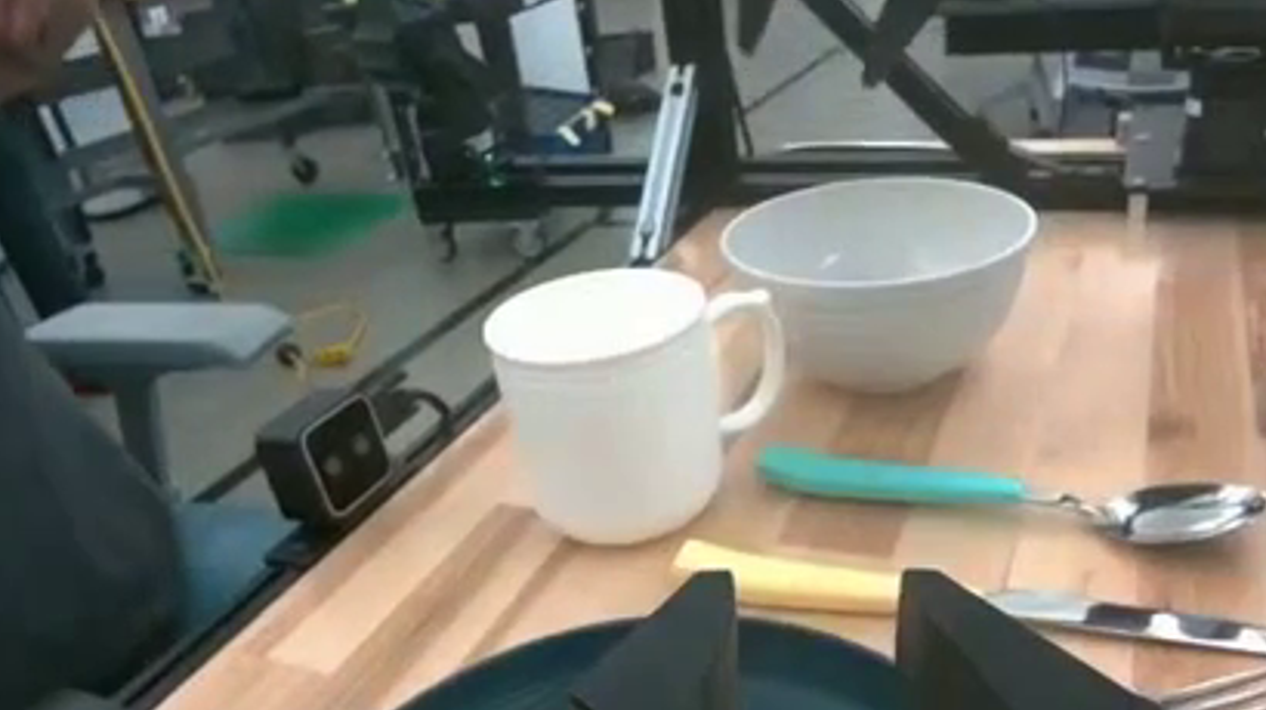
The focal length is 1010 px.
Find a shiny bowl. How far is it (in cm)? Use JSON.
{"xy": [884, 245], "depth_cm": 54.7}
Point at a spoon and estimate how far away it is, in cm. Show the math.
Pixel: (1171, 510)
Endpoints: (762, 477), (1251, 519)
Size in pixels = √((1251 - 762)² + (519 - 477)²) = 491 px
Real size ≈ 18.6 cm
Depth = focal length × real size / size in pixels = 1010 × 18.6 / 491 = 38.3 cm
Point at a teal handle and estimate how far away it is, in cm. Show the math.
Pixel: (816, 473)
Endpoints: (757, 465), (1023, 501)
Size in pixels = √((1023 - 757)² + (501 - 465)²) = 268 px
Real size ≈ 11.0 cm
Depth = focal length × real size / size in pixels = 1010 × 11.0 / 268 = 41.5 cm
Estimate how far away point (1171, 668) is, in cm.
31.7
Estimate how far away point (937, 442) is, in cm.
45.1
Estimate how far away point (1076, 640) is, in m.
0.332
